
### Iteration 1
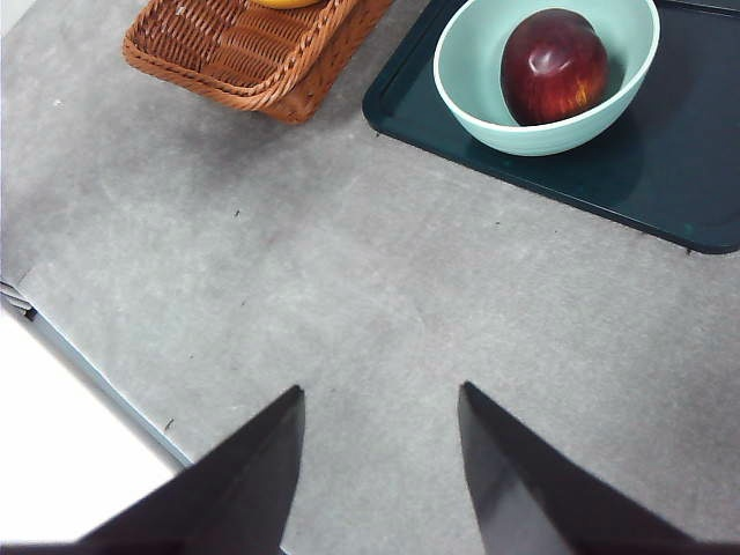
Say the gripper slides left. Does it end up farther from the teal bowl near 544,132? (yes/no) yes

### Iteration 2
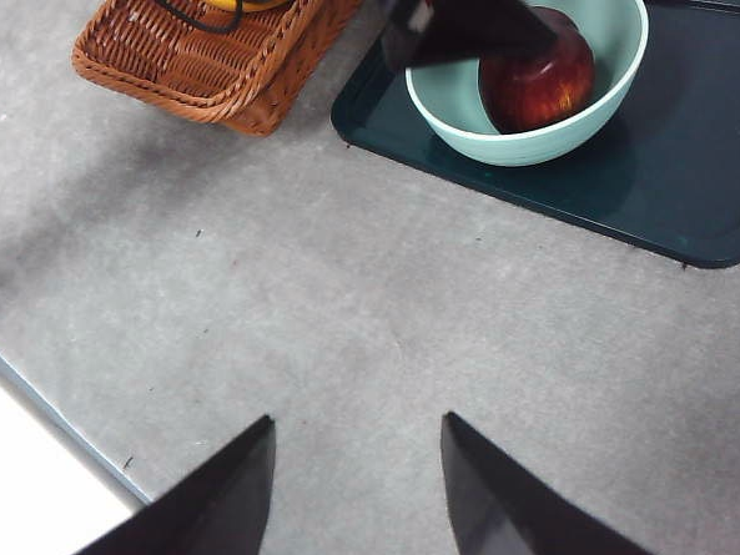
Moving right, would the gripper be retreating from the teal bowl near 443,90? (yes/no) no
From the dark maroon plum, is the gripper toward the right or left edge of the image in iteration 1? left
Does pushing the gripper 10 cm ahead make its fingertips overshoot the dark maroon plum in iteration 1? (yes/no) no
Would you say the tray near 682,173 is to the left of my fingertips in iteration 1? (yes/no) no
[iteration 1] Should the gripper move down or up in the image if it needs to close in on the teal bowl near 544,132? up
